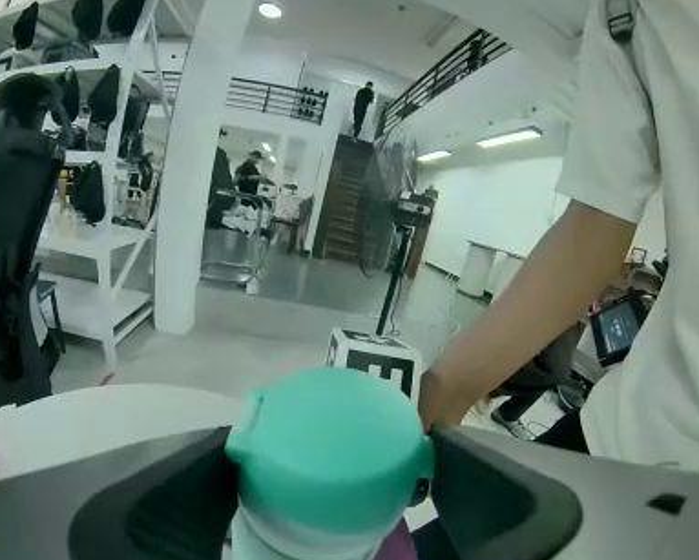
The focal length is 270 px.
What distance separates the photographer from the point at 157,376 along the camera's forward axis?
117.2 centimetres

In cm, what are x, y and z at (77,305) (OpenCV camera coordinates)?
(-157.2, 13.3, 118.4)

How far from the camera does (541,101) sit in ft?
8.86

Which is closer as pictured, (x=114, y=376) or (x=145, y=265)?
(x=114, y=376)

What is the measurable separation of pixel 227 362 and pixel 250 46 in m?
7.46

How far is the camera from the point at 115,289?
1.15 m

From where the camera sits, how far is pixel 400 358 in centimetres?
19.5

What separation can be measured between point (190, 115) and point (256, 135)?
570.1cm

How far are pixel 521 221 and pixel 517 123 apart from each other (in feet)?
4.71

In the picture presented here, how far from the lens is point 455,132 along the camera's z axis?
14.195 feet

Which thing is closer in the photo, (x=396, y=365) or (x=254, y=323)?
(x=396, y=365)

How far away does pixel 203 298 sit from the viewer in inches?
68.06

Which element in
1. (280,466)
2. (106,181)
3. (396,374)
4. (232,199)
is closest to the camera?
(280,466)

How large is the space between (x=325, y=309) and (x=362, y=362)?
176.7cm

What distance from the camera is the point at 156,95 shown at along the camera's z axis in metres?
1.19

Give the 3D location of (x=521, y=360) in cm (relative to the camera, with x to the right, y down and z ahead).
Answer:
(16.3, 7.4, 23.3)

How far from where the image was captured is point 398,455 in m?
0.07

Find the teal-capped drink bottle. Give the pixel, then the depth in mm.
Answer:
[325,449], 71 mm
